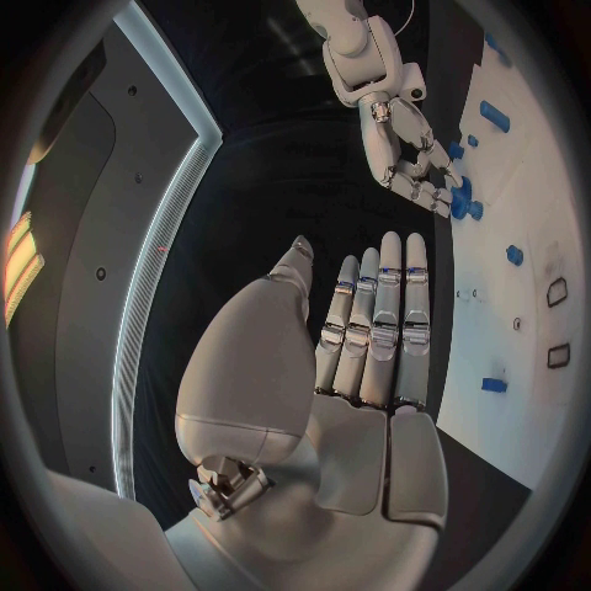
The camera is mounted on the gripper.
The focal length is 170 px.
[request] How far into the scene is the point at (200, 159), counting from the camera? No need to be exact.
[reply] 102 cm.
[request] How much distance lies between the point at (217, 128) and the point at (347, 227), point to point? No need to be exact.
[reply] 132 cm.
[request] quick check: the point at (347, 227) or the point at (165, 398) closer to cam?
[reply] The point at (347, 227).
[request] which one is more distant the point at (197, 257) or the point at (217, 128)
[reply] The point at (217, 128).
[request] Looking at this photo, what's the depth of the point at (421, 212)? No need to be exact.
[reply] 54 cm.
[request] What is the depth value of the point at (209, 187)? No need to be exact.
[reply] 98 cm.
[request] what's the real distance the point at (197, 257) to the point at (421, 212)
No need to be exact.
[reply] 112 cm.
